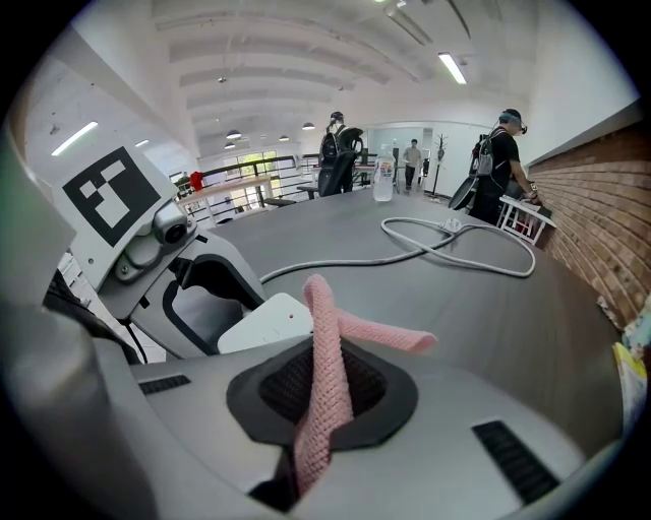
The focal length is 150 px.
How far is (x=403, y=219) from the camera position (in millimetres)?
378

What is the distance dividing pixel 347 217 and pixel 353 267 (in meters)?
0.211

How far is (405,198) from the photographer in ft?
1.889

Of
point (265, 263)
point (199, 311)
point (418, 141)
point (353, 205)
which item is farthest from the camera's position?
point (418, 141)

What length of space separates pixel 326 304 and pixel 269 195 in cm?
198.8

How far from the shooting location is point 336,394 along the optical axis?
2.47 inches

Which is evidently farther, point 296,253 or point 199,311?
point 296,253

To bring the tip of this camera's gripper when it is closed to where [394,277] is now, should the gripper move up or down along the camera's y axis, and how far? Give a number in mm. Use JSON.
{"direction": "up", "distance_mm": 25}

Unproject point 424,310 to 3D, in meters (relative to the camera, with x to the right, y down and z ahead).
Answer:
(0.115, 0.062, 0.159)

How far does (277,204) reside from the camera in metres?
1.010

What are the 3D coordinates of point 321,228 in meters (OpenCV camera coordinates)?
(-0.013, -0.072, 0.357)

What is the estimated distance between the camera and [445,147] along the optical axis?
10.138 ft

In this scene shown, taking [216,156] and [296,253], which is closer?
[296,253]

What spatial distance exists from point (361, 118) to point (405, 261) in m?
6.064

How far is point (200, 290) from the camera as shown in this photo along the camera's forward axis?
0.200m

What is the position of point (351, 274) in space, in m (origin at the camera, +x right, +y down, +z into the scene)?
(0.035, 0.024, 0.219)

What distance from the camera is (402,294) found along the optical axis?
0.602 ft

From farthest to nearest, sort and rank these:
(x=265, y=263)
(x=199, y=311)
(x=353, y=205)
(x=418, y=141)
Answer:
(x=418, y=141), (x=353, y=205), (x=265, y=263), (x=199, y=311)

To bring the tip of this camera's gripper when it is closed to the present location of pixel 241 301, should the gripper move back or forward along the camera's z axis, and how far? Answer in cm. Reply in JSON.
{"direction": "forward", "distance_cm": 5.2}

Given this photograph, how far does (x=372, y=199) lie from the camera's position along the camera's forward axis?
0.561m

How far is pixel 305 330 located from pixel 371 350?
64mm

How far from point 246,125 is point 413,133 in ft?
17.033

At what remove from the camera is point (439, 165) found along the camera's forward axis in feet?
11.275

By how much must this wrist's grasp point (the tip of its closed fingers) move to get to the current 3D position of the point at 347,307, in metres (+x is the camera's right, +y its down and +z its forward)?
(0.030, 0.004, 0.067)

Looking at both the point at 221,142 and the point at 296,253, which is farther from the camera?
the point at 221,142

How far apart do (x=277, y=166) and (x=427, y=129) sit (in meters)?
4.601

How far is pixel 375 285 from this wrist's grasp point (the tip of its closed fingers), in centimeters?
11.8
